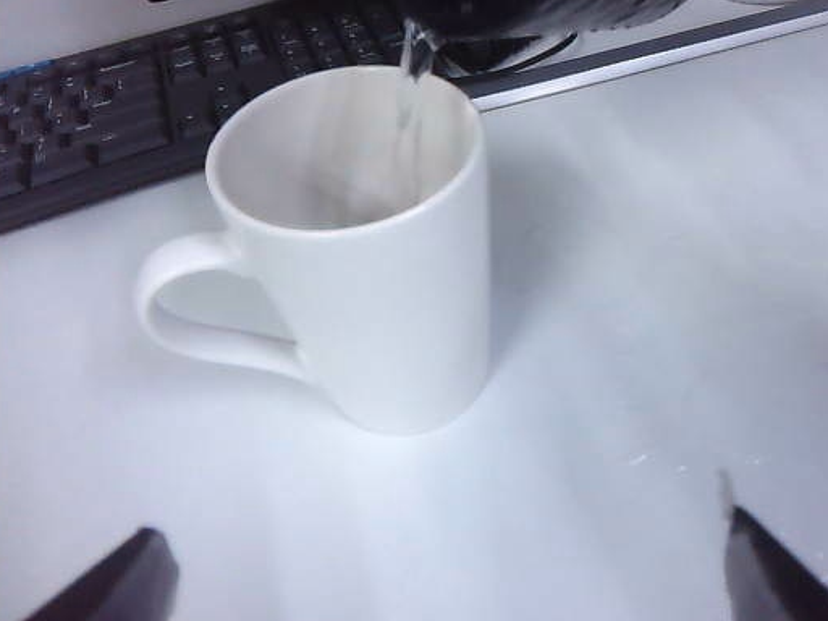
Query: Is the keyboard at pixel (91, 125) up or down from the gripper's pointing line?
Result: It's down.
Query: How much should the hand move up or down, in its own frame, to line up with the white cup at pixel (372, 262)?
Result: You'd move 26 millimetres down.
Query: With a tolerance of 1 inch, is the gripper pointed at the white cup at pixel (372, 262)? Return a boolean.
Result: False
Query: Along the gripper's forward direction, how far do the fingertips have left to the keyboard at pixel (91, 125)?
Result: About 320 millimetres.
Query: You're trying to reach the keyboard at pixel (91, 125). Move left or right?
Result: Pretty sure it's left.
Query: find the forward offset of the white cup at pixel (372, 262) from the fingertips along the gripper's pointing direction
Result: Still 116 millimetres.
